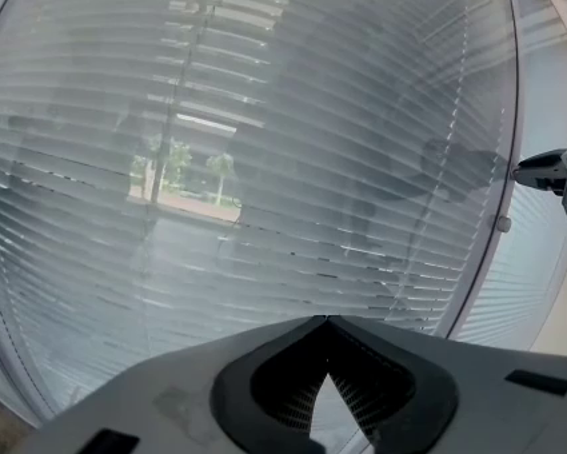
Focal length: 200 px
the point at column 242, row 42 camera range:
18.5 centimetres
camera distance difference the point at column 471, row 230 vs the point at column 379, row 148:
5.1 centimetres
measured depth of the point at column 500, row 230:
27.1 centimetres
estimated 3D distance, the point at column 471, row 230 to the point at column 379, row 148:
26.0 centimetres
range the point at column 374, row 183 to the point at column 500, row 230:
33.5 centimetres
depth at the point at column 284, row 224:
23.9 centimetres
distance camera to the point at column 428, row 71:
20.8 centimetres
